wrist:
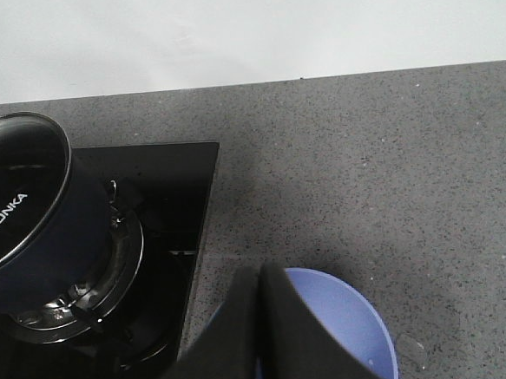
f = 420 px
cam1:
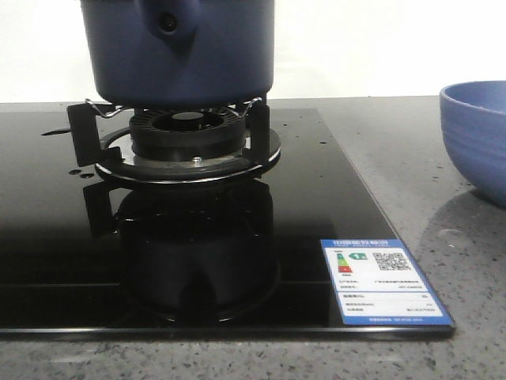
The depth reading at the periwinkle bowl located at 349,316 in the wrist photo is 35 cm.
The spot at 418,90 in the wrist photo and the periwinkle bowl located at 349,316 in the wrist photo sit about 31 cm from each other.
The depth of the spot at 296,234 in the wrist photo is 45 cm.
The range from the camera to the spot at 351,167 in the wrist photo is 49 cm.
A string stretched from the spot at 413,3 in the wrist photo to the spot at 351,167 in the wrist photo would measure 20 cm.
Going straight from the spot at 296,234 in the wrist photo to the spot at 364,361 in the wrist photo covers 15 cm.
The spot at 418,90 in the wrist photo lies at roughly 52 cm from the camera.
